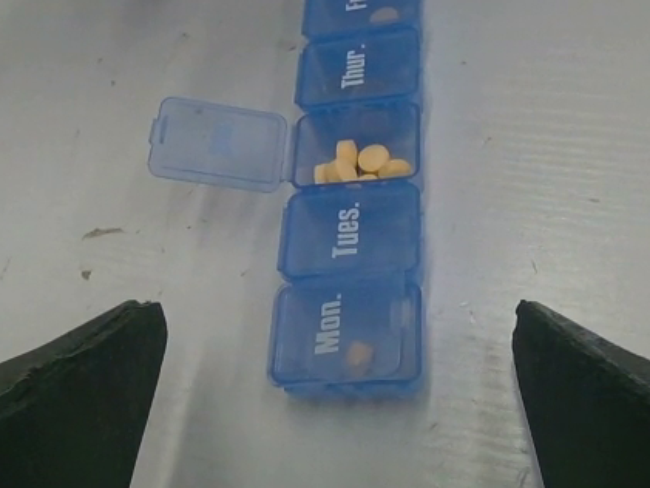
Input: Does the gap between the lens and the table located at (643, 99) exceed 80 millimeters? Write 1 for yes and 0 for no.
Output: 1
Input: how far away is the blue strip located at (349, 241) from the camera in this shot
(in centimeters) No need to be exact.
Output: 16 centimeters.
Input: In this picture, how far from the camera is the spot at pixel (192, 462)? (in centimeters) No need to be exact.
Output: 17 centimeters.
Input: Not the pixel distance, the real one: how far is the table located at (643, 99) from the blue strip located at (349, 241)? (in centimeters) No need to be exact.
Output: 10 centimeters.
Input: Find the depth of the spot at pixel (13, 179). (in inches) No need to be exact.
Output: 10 inches.
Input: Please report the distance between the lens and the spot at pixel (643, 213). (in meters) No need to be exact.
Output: 0.17 meters.
